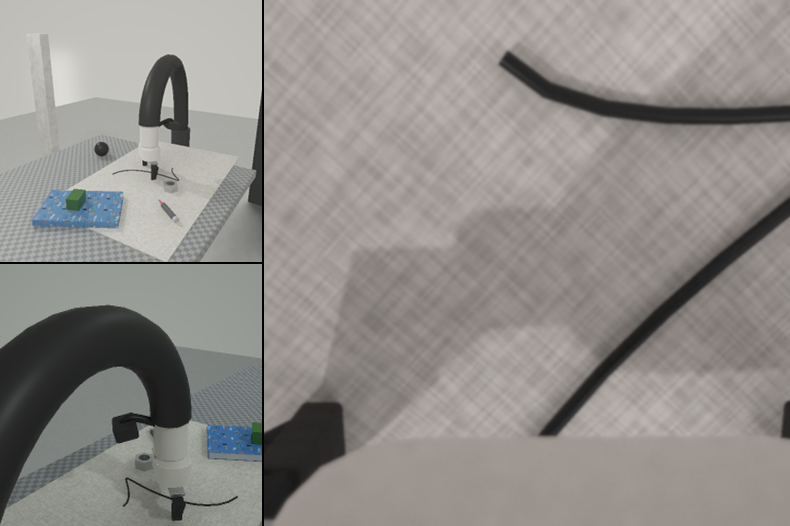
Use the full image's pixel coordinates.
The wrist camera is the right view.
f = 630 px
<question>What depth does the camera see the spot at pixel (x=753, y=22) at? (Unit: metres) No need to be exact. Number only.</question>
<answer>0.14</answer>
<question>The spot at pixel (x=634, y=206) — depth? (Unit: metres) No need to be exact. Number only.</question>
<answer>0.14</answer>
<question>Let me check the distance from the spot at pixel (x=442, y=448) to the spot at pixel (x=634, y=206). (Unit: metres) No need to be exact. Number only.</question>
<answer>0.08</answer>
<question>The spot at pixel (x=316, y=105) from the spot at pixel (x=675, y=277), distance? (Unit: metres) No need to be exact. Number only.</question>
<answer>0.09</answer>
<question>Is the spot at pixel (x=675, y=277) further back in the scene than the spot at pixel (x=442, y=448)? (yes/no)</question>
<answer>yes</answer>
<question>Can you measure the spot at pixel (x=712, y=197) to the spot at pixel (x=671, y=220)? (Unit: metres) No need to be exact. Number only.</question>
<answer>0.01</answer>
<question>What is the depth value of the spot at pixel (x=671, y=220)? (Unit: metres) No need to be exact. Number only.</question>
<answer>0.15</answer>
